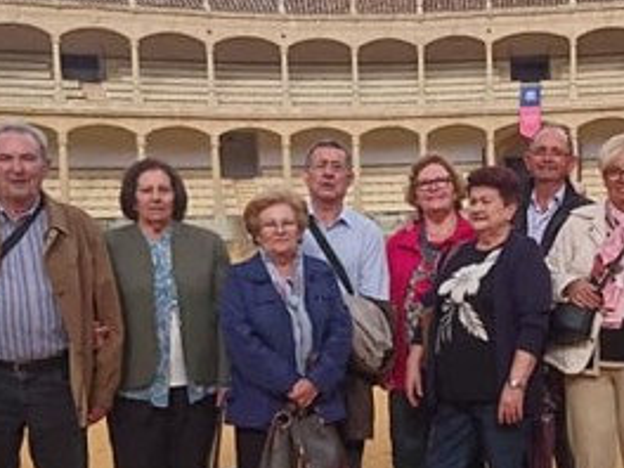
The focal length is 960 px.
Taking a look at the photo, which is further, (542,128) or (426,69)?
(426,69)

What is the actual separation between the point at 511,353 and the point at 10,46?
31760 mm

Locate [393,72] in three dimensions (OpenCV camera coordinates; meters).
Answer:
(3.02, -5.81, 35.00)

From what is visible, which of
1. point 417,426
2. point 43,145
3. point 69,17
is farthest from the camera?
point 69,17

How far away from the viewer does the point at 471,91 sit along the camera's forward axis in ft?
111

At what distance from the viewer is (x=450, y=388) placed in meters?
3.97

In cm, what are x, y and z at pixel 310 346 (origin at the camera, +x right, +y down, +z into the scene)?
(0, 49, 414)

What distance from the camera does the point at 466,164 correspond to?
111ft

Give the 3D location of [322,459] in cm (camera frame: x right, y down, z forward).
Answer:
(5, 94, 393)

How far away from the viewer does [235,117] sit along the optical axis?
32215 millimetres

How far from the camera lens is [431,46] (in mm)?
34960

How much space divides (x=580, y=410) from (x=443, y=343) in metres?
0.64

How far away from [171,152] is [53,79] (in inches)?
171

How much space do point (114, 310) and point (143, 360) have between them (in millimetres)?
247

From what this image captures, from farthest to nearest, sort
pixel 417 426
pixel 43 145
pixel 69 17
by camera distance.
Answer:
pixel 69 17 > pixel 417 426 > pixel 43 145

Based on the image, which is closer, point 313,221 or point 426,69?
point 313,221

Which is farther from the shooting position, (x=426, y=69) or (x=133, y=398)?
(x=426, y=69)

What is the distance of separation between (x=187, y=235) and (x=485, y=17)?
30.3 m

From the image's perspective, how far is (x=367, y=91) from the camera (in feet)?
113

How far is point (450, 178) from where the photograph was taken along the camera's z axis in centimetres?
442

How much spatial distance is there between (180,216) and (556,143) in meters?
1.72

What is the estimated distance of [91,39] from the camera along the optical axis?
3311cm

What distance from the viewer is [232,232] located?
28976 millimetres
